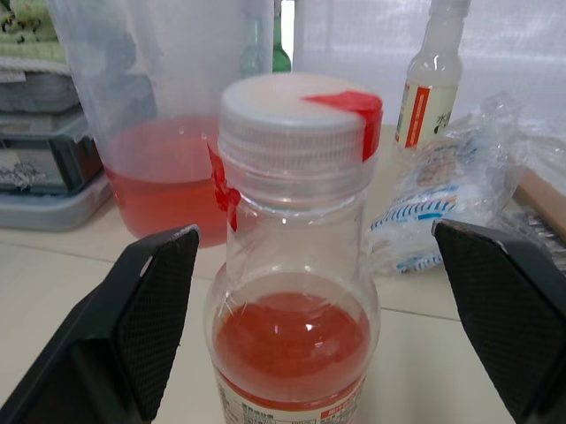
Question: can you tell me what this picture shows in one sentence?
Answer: a gripper's two black fingers are on either side of a bottle of reddish liquid on a pale table, with a clear container of pink liquid, another bottle and some plastic packaging behind it.

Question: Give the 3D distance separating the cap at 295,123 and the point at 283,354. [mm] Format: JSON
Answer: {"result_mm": 71}

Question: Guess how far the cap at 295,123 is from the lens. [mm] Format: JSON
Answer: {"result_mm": 63}

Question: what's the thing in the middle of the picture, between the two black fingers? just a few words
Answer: a clear bottle with a white cap

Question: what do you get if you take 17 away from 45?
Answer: taking 17 away from 45 leaves 28.

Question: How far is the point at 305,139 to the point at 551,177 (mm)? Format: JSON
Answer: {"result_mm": 354}

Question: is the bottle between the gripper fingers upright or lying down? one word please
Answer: upright

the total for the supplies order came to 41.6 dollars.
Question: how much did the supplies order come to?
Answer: the supplies order came to 41.6 dollars.

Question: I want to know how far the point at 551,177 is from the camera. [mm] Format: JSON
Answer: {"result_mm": 317}

